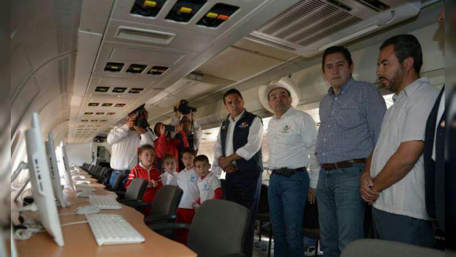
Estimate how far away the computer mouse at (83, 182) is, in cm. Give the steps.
Endpoints: (75, 183), (90, 183)
Actual size ≈ 23.6 cm
Apparent size = 90 - 75 = 15 px
Focal length ≈ 320 px
Distance = focal length × actual size / apparent size = 320 × 23.6 / 15 = 503.5 cm
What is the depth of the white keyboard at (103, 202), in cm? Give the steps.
Endpoints: (90, 203), (120, 204)
Actual size ≈ 25.2 cm
Apparent size = √((120 - 90)² + (204 - 203)²) = 30 px
Distance = focal length × actual size / apparent size = 320 × 25.2 / 30 = 268.8 cm
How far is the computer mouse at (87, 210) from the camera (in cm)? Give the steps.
Endpoints: (74, 211), (100, 208)
Actual size ≈ 18.1 cm
Apparent size = √((100 - 74)² + (211 - 208)²) = 26 px
Distance = focal length × actual size / apparent size = 320 × 18.1 / 26 = 222.8 cm
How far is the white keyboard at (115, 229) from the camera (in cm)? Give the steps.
Endpoints: (85, 215), (145, 240)
Actual size ≈ 32.5 cm
Apparent size = √((145 - 85)² + (240 - 215)²) = 65 px
Distance = focal length × actual size / apparent size = 320 × 32.5 / 65 = 160.0 cm
